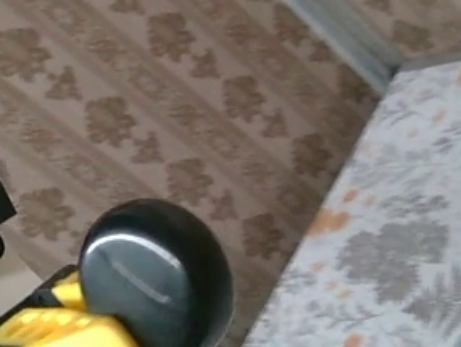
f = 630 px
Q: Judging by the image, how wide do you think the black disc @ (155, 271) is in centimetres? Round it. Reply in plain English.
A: The black disc @ (155, 271) measures 5 centimeters across.
